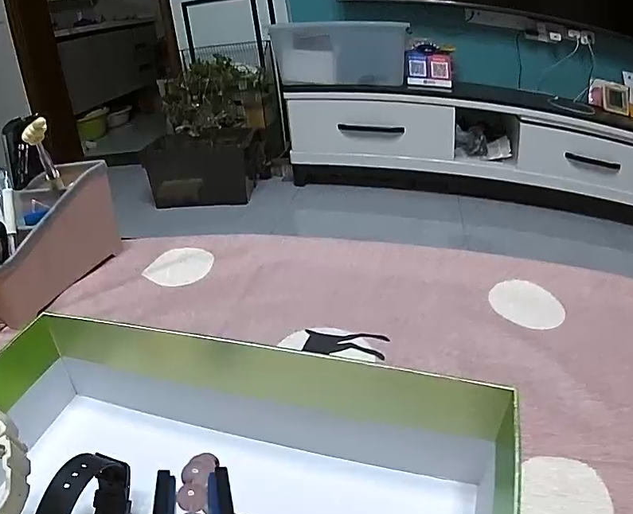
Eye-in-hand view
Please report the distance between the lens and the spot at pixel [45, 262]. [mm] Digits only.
404
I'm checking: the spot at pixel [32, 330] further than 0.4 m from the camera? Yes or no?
no
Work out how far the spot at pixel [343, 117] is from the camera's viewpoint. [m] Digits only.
1.719
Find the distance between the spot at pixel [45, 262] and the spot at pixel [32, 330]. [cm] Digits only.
16.9
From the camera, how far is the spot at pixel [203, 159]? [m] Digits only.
1.697
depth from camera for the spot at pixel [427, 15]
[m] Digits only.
1.770
